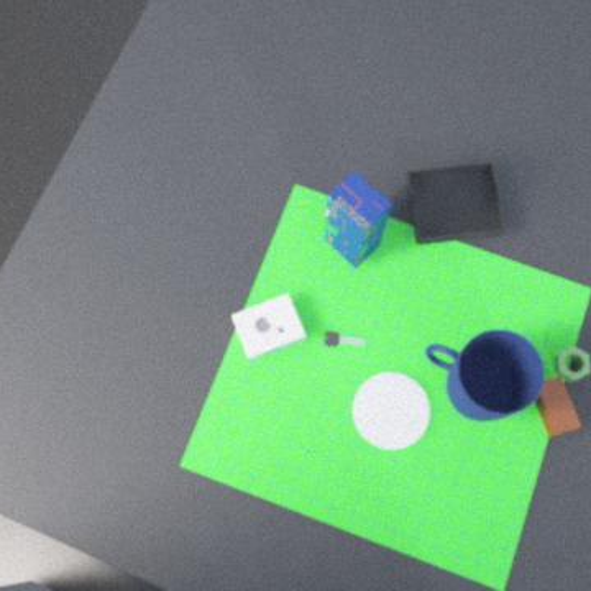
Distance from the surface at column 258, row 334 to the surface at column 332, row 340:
0.097 m
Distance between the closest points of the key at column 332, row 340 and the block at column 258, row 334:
0.023 m
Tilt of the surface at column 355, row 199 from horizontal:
0°
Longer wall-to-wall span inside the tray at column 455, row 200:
0.112 m
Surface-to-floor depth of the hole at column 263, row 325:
0.015 m
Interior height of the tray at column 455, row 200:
0.020 m
